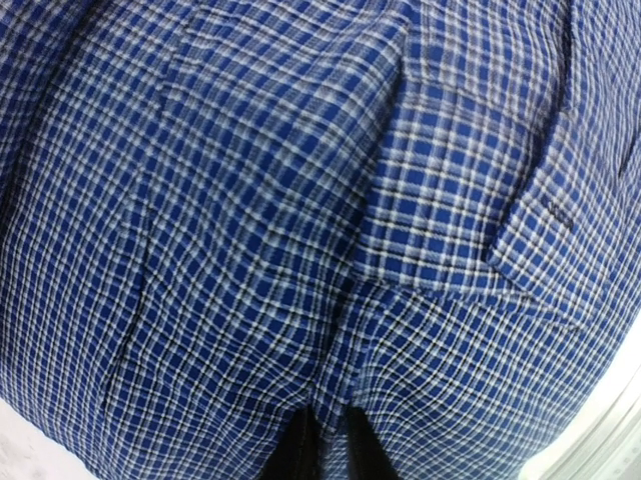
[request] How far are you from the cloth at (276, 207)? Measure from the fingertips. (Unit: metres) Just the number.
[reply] 0.065
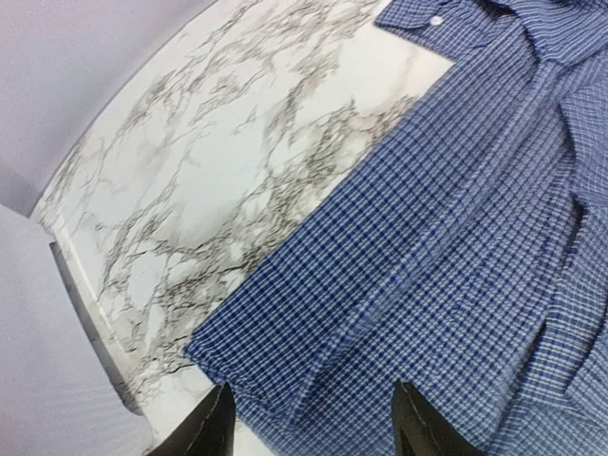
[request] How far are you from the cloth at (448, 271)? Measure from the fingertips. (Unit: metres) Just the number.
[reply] 0.151
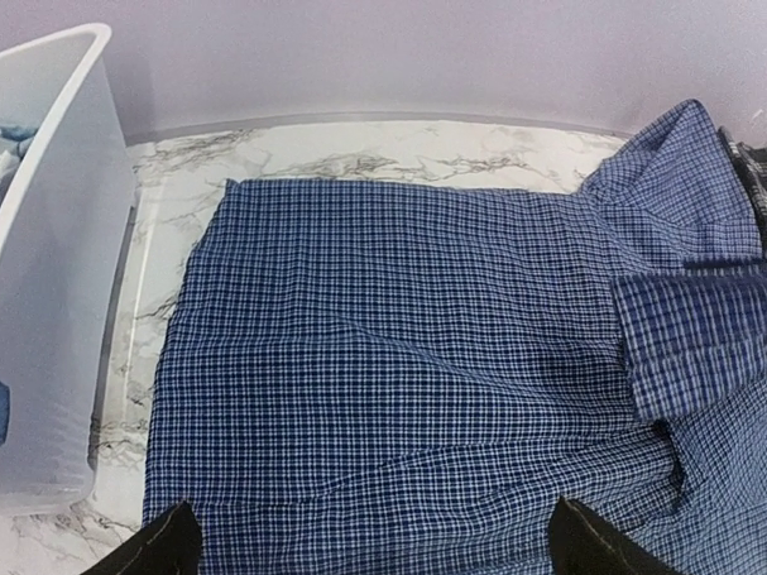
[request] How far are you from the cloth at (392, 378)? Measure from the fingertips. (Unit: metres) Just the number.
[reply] 0.191
